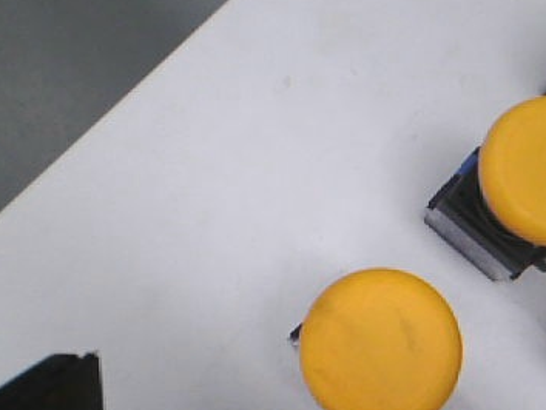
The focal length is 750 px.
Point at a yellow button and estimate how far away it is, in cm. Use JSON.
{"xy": [381, 338], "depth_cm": 17.5}
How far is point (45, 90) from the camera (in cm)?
101.5
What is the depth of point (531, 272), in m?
0.26
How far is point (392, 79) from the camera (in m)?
0.27
